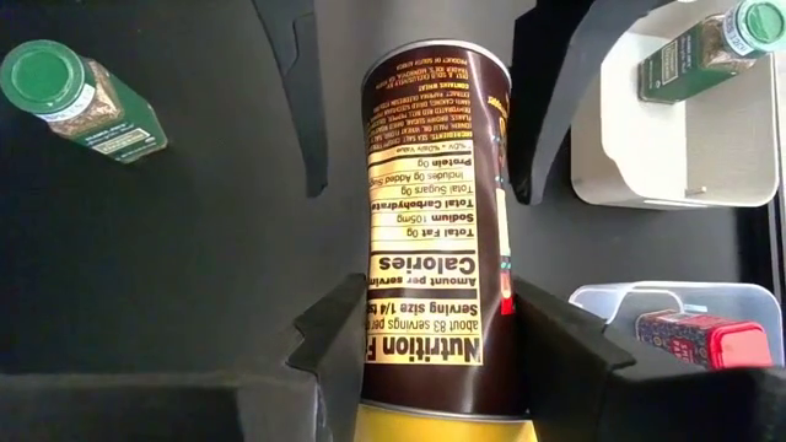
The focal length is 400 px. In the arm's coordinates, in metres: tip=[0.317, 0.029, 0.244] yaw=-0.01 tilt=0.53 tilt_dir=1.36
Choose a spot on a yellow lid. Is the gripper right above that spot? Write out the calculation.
Yellow lid: at (383, 425)
Where the gripper would land: (439, 289)
Error right in the picture: about -0.016 m
Error up in the picture: about -0.028 m
Picture right, in the arm's axes = (cos(yaw), sin(yaw)) = (cos(-0.01), sin(-0.01)) = (1.000, -0.010)
Picture up, in the arm's axes = (-sin(yaw), cos(yaw)) = (0.010, 1.000)
Move = error right * picture right + error up * picture up = -0.016 * (1.000, -0.010) + (-0.028) * (0.010, 1.000) = (-0.016, -0.028) m
Target = tip + move = (0.317, 0.029) + (-0.016, -0.028) = (0.301, 0.001) m
Distance to move = sqrt((-0.016)^2 + (-0.028)^2) = 0.032 m
Lined up (within 0.02 m)? 0.032 >= 0.02, so no
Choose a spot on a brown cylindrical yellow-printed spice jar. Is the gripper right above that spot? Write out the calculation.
Brown cylindrical yellow-printed spice jar: at (443, 349)
Where the gripper would land: (439, 289)
Error right in the picture: about -0.003 m
Error up in the picture: about -0.012 m
Picture right, in the arm's axes = (cos(yaw), sin(yaw)) = (cos(-0.01), sin(-0.01)) = (1.000, -0.010)
Picture up, in the arm's axes = (-sin(yaw), cos(yaw)) = (0.010, 1.000)
Move = error right * picture right + error up * picture up = -0.003 * (1.000, -0.010) + (-0.012) * (0.010, 1.000) = (-0.003, -0.012) m
Target = tip + move = (0.317, 0.029) + (-0.003, -0.012) = (0.314, 0.017) m
Distance to move = sqrt((-0.003)^2 + (-0.012)^2) = 0.012 m
Lined up (within 0.02 m)? 0.012 < 0.02, so yes
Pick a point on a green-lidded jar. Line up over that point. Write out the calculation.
Green-lidded jar: at (58, 85)
Where the gripper would land: (439, 289)
Error right in the picture: about -0.198 m
Error up in the picture: about 0.117 m
Picture right, in the arm's axes = (cos(yaw), sin(yaw)) = (cos(-0.01), sin(-0.01)) = (1.000, -0.010)
Picture up, in the arm's axes = (-sin(yaw), cos(yaw)) = (0.010, 1.000)
Move = error right * picture right + error up * picture up = -0.198 * (1.000, -0.010) + 0.117 * (0.010, 1.000) = (-0.197, 0.119) m
Target = tip + move = (0.317, 0.029) + (-0.197, 0.119) = (0.120, 0.148) m
Distance to move = sqrt((-0.197)^2 + 0.119^2) = 0.230 m
Lined up to begin with (within 0.02 m)? 0.230 >= 0.02, so no
